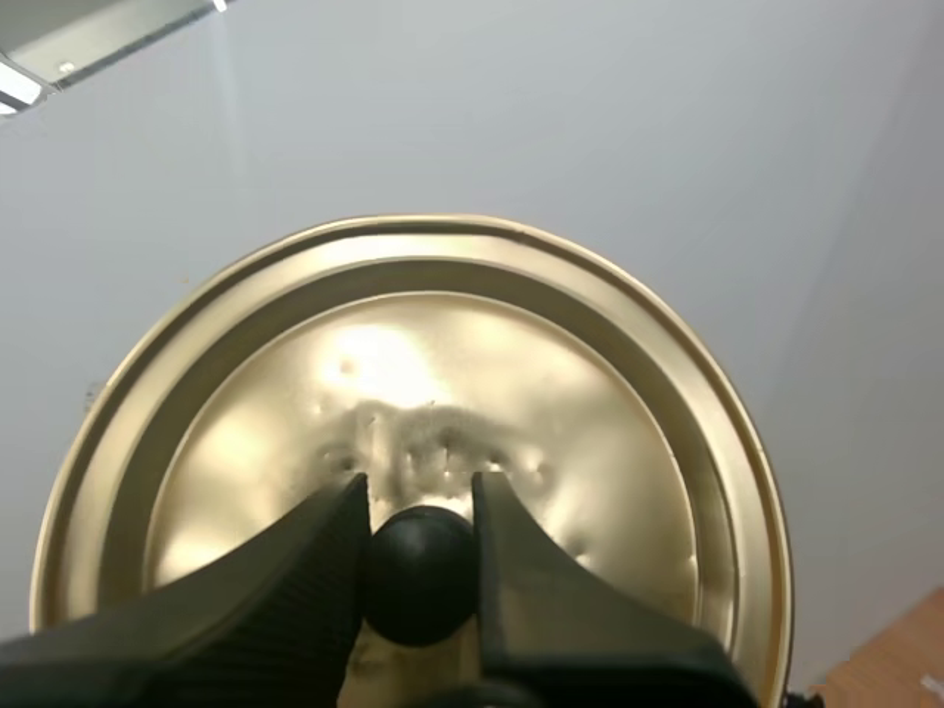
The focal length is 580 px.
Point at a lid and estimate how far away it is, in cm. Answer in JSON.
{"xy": [418, 353], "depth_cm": 15.4}
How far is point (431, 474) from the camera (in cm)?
14.6
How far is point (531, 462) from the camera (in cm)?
14.8
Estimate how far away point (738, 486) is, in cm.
14.0
